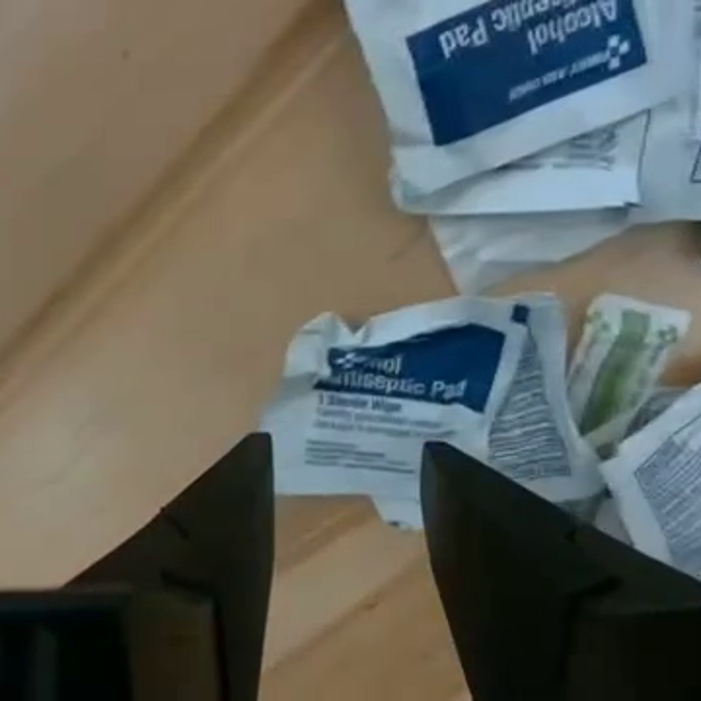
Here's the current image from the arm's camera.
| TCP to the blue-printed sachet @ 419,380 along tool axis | 2 cm |
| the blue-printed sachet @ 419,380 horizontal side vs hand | Right |
